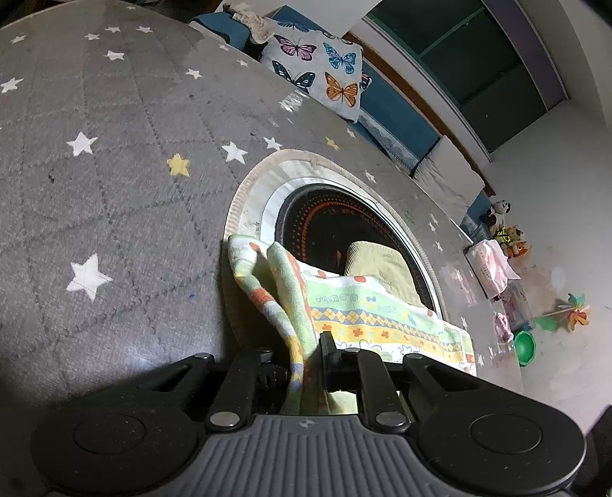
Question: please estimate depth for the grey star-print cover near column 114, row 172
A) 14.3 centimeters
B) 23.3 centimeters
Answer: A

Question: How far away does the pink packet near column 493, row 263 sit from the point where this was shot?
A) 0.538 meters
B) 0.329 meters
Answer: A

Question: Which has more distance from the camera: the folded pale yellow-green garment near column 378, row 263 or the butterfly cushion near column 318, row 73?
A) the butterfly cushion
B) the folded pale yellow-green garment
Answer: A

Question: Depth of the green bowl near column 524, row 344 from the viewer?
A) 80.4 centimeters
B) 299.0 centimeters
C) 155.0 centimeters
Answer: C

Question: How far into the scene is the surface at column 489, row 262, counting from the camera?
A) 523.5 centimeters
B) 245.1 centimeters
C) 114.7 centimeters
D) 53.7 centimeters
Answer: D

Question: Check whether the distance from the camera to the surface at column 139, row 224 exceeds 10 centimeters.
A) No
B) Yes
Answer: B

